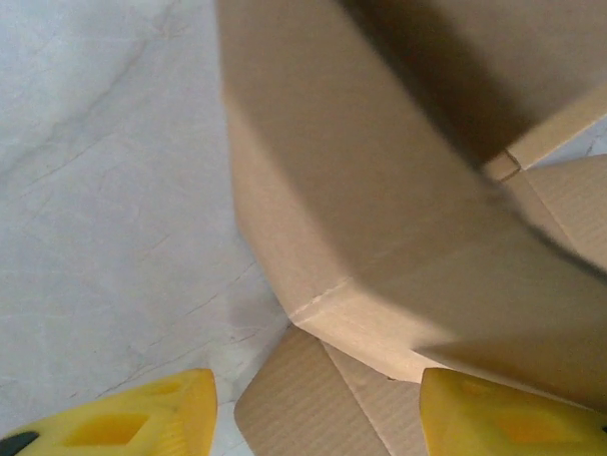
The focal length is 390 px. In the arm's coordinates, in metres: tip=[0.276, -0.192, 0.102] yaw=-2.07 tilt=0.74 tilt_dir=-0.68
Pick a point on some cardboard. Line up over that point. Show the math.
Cardboard: at (319, 416)
Spot straight below the gripper: (285, 372)
Gap right in the picture ≈ 0.015 m
Gap up in the picture ≈ -0.019 m
Picture right, in the arm's axes = (cos(yaw), sin(yaw)) = (cos(-2.07), sin(-2.07)) = (-0.479, -0.878)
Picture up, in the arm's axes = (-sin(yaw), cos(yaw)) = (0.878, -0.479)
Move = gap right × picture right + gap up × picture up = 0.015 × (-0.479, -0.878) + (-0.019) × (0.878, -0.479) = (-0.024, -0.004) m
Goal = tip + move = (0.276, -0.192) + (-0.024, -0.004) = (0.252, -0.196) m
Length of the move = √((-0.024)² + (-0.004)²) = 0.024 m
Lined up before moving (within 0.02 m)? 0.024 ≥ 0.02, so no
